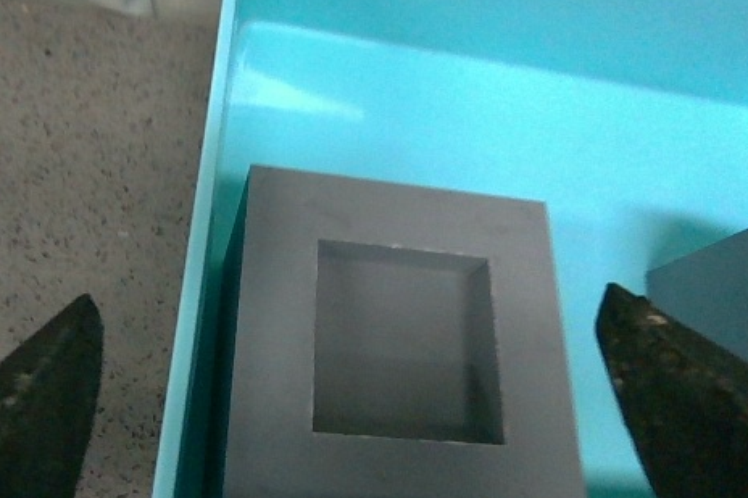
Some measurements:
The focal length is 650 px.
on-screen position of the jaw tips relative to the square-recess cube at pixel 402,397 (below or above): above
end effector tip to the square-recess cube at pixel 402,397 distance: 75 millimetres
